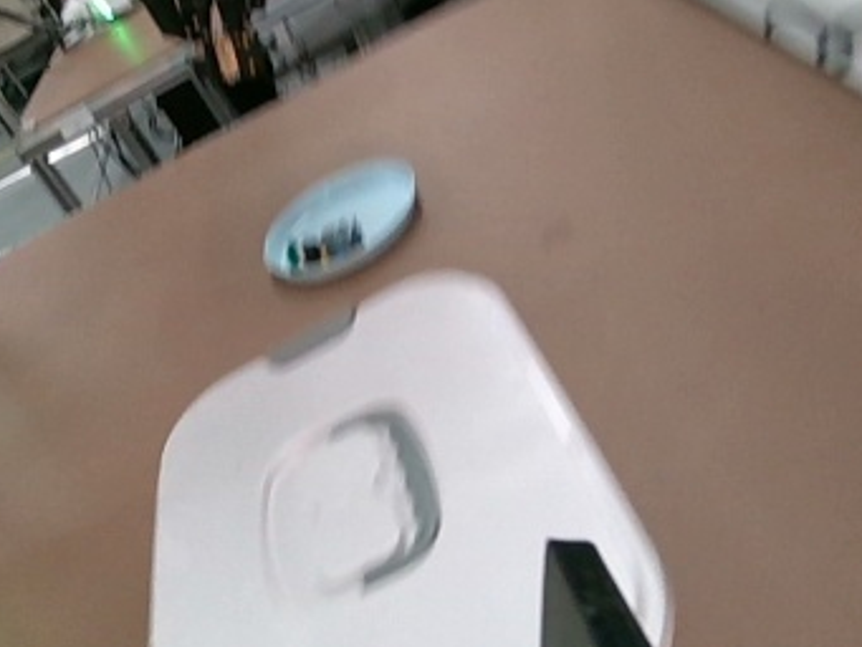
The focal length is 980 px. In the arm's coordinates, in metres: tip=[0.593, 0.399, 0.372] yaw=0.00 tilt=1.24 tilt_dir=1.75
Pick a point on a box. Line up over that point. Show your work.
Box: pixel (377, 554)
Where the gripper would land: below the image
Error right in the image: about -0.081 m
Error up in the image: about 0.218 m
Image right, in the arm's axes = (cos(yaw), sin(yaw)) = (cos(0.00), sin(0.00)) = (1.000, 0.000)
Image up, in the arm's axes = (-sin(yaw), cos(yaw)) = (0.000, 1.000)
Move = error right * image right + error up * image up = -0.081 * (1.000, 0.000) + 0.218 * (0.000, 1.000) = (-0.081, 0.218) m
Target = tip + move = (0.593, 0.399) + (-0.081, 0.218) = (0.512, 0.617) m
Distance to move = sqrt((-0.081)^2 + 0.218^2) = 0.233 m
Lined up before the move (within 0.02 m)? 0.233 >= 0.02, so no
